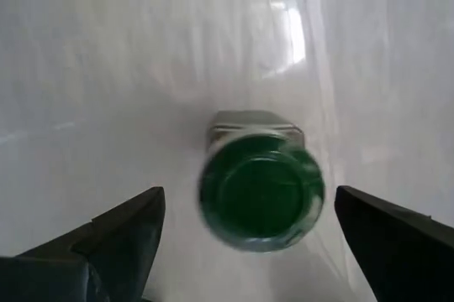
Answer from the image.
side offset from the jaws to the green-lidded jar ... Right: 6 mm
required vertical end effector shift to the green-lidded jar, wrist frame ... Up: 18 mm
camera depth of the green-lidded jar ... 99 mm
